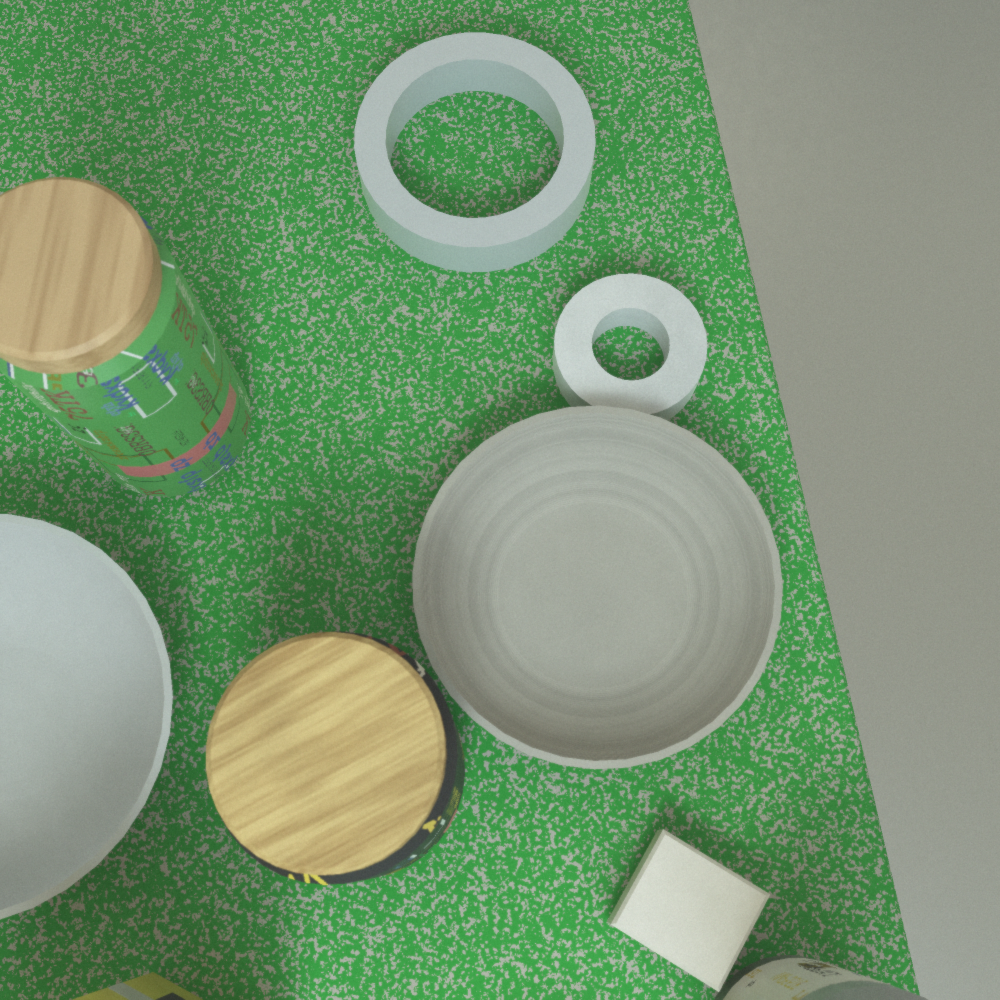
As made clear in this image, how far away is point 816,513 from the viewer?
1209 millimetres

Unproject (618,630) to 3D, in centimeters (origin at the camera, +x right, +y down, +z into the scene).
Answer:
(4.7, 5.2, 51.0)

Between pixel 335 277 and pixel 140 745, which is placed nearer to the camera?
pixel 140 745

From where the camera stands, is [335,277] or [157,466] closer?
[157,466]

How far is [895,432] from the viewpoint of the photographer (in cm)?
123.0

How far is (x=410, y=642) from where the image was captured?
51.3 centimetres

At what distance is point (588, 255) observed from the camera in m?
0.56

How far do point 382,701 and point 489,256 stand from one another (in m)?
0.22

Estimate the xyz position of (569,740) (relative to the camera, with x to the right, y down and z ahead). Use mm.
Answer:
(26, 91, 484)

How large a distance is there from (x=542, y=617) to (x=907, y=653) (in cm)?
75.7

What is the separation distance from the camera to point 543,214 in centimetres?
53.6

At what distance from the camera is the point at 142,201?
0.56 m

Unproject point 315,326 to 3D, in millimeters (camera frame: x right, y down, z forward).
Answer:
(-79, -74, 549)

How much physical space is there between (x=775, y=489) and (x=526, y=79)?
0.21 metres

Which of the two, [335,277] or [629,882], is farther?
[335,277]

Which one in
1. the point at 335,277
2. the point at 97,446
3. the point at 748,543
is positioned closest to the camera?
the point at 97,446

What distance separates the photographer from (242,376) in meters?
0.54

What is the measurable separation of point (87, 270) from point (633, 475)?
229mm

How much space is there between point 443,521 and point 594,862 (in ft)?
0.47

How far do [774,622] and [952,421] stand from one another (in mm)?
827

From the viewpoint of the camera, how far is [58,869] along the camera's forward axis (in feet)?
1.52

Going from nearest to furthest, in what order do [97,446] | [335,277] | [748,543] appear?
[97,446]
[748,543]
[335,277]

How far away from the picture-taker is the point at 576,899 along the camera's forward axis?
48.7cm
